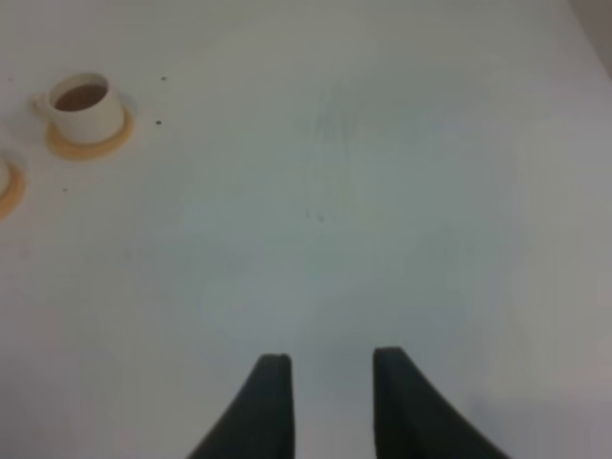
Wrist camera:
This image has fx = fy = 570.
* **the cup @ (x=83, y=107) depth from viewpoint:** 497 mm.
* **breadth of the cup @ (x=83, y=107):** 56 mm.
